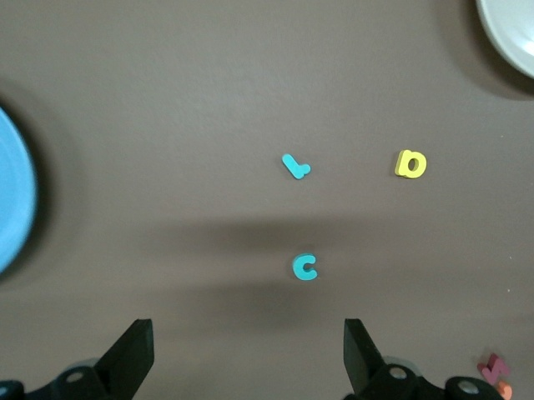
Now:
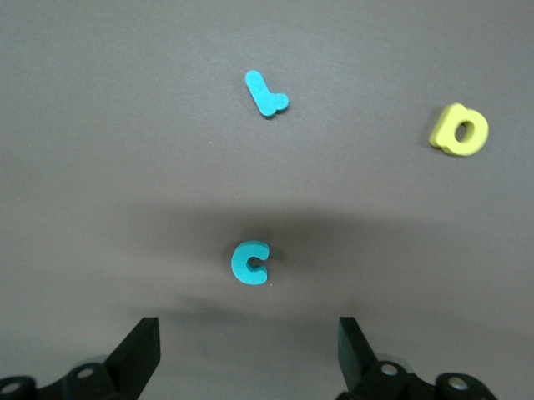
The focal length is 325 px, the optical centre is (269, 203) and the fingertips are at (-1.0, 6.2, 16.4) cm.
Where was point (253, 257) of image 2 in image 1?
[306, 263]
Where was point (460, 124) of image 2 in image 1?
[411, 160]
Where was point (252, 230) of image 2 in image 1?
[301, 247]
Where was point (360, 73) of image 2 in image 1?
[348, 142]
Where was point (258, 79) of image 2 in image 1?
[290, 158]
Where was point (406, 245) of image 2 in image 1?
[394, 234]
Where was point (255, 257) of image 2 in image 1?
[307, 263]
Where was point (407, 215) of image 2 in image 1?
[391, 217]
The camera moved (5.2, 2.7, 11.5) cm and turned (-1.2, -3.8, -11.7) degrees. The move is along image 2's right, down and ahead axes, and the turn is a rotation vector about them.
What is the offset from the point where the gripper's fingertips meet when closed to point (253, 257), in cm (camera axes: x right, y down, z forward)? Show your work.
In image 1: (306, 263)
Lens distortion: small
Without the rotation = (306, 263) rotated by (1.2, 3.8, 11.7) degrees = (315, 265)
Disparity in x = 315 - 253 = 62 px
Pixels from centre = 315 - 269 = 46 px
Depth = (focal length * move right - pixels from centre * move ahead) / disparity = (325 * 5.2 - 46 * 11.5) / 62 = (1690 - 529) / 62 = 1161 / 62 = 18.7 cm
Right of the camera = (x - centre x) * depth / focal length = (253 - 269) * 18.7 / 325 = -0.9 cm
Down from the camera = (y - centre y) * depth / focal length = (257 - 203) * 18.7 / 325 = 3.1 cm
Offset = (right, down, depth) - fingertips = (-0.9, 3.1, 18.7) - (-1.0, 6.2, 16.4) = (0.1, -3.1, 2.3) cm
Would the fingertips close on that exact spot? no
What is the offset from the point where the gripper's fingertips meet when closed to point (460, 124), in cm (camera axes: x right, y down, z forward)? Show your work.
In image 1: (411, 160)
Lens distortion: small
Without the rotation = (411, 160) rotated by (1.2, 3.8, 11.7) degrees = (444, 185)
Disparity in y = 185 - 124 = 61 px
Pixels from centre = 185 - 203 = -18 px
Depth = (focal length * move down - pixels from centre * move ahead) / disparity = (325 * 2.7 - (-18) * 11.5) / 61 = (877.5 - (-207)) / 61 = 1084.5 / 61 = 17.8 cm
Right of the camera ~ 10.7 cm
Down from the camera ~ -4.4 cm
Offset = (right, down, depth) - fingertips = (10.7, -4.4, 17.8) - (-1.0, 6.2, 16.4) = (11.7, -10.6, 1.4) cm
Would the fingertips close on that exact spot? no
